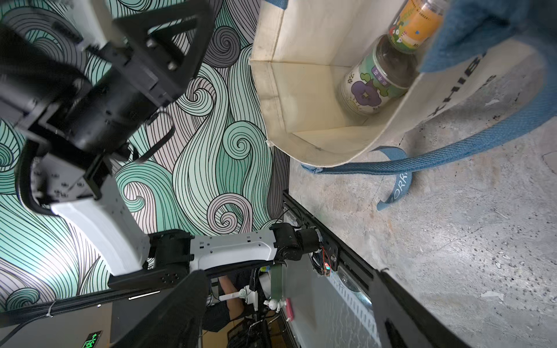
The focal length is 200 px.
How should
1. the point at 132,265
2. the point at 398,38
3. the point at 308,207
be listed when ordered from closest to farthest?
the point at 398,38 < the point at 132,265 < the point at 308,207

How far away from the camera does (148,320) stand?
66 mm

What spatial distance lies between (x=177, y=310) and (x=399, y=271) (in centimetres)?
35.6

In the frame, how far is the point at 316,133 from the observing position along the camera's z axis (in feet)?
1.006

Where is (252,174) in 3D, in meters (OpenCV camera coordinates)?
(-0.131, 0.008, 0.823)

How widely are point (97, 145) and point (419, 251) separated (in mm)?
456

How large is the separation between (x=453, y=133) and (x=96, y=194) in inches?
18.79

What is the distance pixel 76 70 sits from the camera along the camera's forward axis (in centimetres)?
21.1

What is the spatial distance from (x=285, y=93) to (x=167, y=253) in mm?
373

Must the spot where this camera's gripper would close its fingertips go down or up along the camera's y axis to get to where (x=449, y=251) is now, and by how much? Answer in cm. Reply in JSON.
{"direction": "down", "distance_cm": 4.7}

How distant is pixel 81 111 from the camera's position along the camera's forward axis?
21.5 centimetres

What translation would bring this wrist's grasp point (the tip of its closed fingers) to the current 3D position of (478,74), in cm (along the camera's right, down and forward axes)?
(13.5, -11.4, 4.1)

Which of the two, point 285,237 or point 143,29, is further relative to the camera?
point 285,237

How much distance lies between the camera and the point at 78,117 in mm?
217

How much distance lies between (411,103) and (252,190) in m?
0.757

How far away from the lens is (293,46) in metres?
0.300

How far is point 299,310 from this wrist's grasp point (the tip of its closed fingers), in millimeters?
785

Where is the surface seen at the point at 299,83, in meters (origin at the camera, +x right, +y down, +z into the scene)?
(0.027, -0.135, 0.321)

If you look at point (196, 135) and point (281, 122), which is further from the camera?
point (196, 135)

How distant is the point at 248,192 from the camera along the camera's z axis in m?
0.834

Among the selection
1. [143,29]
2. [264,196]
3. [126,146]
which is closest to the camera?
[143,29]

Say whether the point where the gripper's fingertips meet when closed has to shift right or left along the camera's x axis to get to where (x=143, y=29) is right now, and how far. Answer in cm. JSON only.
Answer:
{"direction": "left", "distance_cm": 12.6}

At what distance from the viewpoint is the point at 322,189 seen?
21.19 inches

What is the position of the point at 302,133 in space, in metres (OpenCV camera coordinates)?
(0.030, -0.056, 0.304)

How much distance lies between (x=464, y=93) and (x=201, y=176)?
747mm

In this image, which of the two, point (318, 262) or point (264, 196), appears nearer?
point (318, 262)

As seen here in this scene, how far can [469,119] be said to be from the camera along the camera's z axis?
23.5 cm
